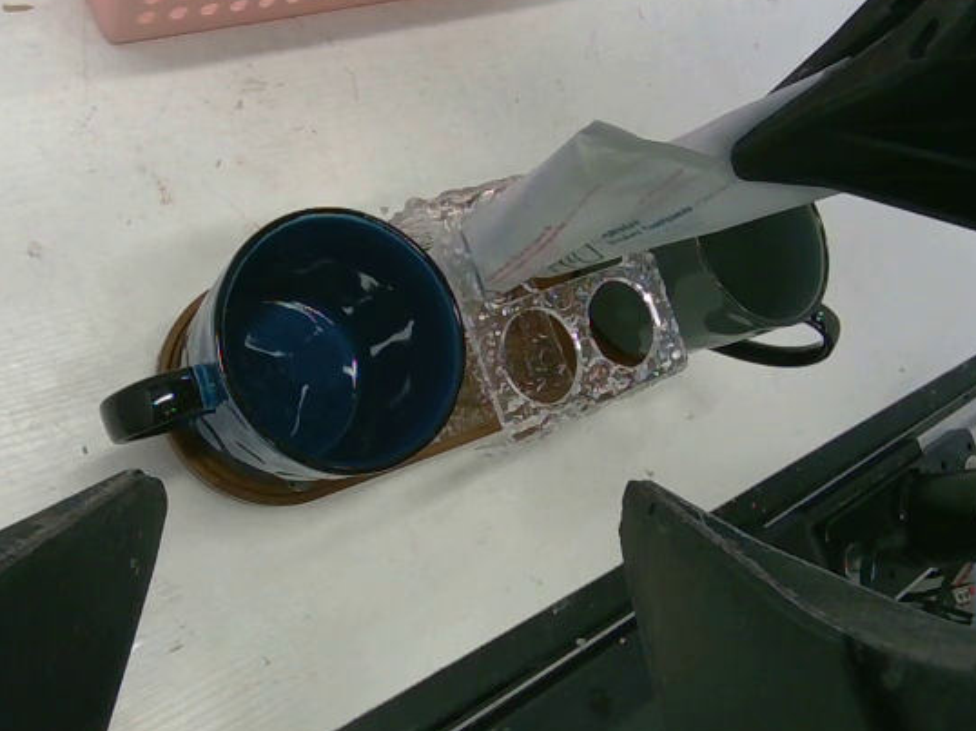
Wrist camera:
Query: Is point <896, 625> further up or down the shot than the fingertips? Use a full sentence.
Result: Point <896, 625> is further down in the shot.
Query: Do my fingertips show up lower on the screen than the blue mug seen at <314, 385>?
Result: Yes.
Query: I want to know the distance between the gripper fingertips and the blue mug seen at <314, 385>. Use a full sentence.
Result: The gap from the gripper tips to the blue mug seen at <314, 385> is around 0.19 m.
